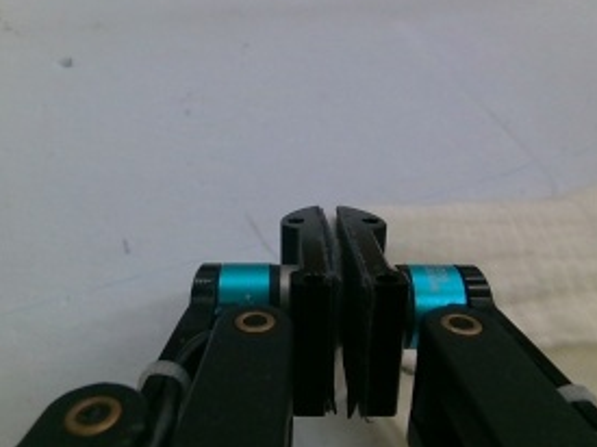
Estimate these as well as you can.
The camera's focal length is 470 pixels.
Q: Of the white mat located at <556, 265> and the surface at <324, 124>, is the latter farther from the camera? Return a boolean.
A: true
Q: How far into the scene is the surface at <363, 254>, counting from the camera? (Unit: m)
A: roughly 0.089m
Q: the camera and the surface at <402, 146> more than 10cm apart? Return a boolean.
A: true
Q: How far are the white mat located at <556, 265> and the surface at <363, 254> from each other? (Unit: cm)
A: roughly 12.4cm
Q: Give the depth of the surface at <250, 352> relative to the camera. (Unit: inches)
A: roughly 2.5in
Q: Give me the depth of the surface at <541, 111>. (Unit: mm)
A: roughly 257mm
